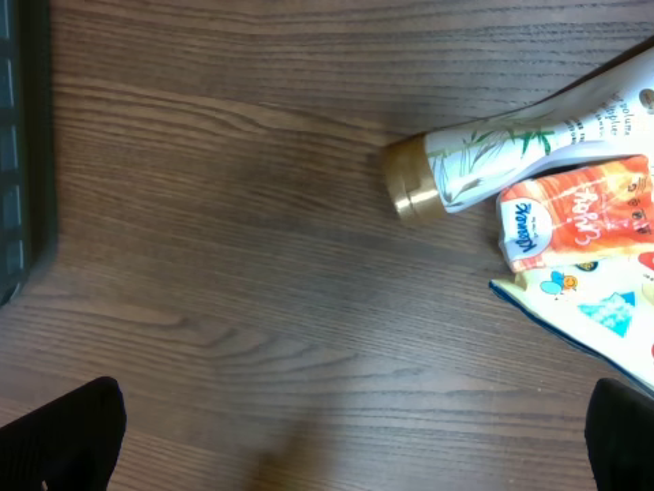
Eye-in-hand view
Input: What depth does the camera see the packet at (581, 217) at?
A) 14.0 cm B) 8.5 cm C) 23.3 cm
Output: C)
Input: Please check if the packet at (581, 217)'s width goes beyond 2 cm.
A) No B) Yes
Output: B)
